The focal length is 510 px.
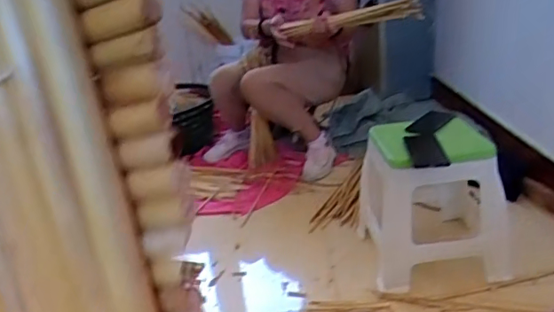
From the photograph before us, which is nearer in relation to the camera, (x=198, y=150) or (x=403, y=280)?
(x=403, y=280)

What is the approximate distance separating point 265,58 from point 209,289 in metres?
1.141

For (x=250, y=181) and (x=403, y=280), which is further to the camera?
(x=250, y=181)

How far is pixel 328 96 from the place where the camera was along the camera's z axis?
2.254m

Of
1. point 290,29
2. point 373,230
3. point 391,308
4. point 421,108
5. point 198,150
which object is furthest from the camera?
point 421,108

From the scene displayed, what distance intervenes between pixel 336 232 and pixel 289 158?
0.579 meters

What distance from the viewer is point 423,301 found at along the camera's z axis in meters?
1.212

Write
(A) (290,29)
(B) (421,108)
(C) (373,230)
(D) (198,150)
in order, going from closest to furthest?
1. (C) (373,230)
2. (A) (290,29)
3. (D) (198,150)
4. (B) (421,108)

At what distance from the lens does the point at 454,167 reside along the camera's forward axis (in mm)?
1143

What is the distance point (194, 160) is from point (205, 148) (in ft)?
0.367

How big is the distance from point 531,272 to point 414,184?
380mm

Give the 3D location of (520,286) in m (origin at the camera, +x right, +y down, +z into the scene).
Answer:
(0.579, 0.311, 1.221)

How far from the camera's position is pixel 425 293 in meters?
1.224

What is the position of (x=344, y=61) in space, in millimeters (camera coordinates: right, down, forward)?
(281, -396, 2154)

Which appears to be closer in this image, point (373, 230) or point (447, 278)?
point (447, 278)

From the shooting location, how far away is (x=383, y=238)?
1236mm

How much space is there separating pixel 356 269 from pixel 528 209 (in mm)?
526

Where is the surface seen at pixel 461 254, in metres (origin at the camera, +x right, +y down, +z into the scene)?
(0.451, 0.242, 1.258)

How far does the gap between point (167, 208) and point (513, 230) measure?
1.397 metres

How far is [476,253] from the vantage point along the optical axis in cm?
125.9

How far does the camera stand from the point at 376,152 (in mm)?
1411

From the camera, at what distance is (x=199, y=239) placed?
60.82 inches

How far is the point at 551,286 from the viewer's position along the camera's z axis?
1218 millimetres
